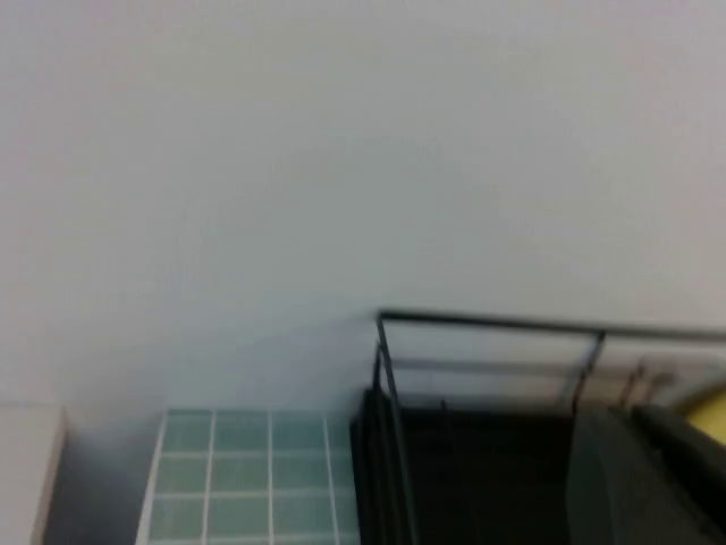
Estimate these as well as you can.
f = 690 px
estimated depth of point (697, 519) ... 0.080 meters.
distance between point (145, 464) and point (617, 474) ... 0.545 meters.
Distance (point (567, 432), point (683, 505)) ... 0.548 meters.
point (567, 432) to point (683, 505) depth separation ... 0.520 meters.
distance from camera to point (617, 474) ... 0.091 meters.
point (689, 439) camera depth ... 0.099 meters.
